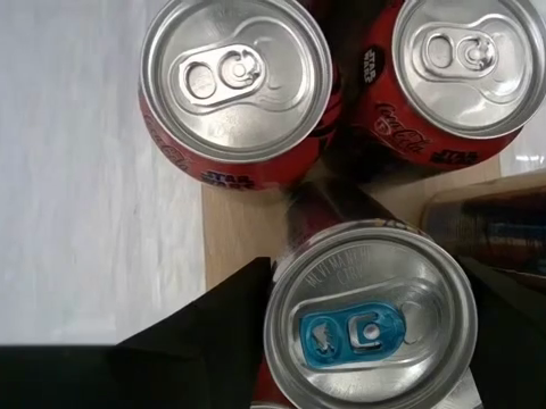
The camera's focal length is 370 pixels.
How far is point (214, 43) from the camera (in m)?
0.105
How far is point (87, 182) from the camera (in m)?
0.257
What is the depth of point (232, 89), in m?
0.105
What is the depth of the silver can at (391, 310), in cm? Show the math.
True size ≈ 4.8 cm
Opposite edges: (276, 284), (476, 330)
Size in the image = √((476 - 276)² + (330 - 284)²) = 205 px
Depth = focal length · true size / size in the image = 370 · 4.8 / 205 = 8.7 cm
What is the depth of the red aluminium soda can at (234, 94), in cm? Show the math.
True size ≈ 5.7 cm
Opposite edges: (140, 94), (339, 94)
Size in the image = 339 - 140 = 199 px
Depth = focal length · true size / size in the image = 370 · 5.7 / 199 = 10.6 cm
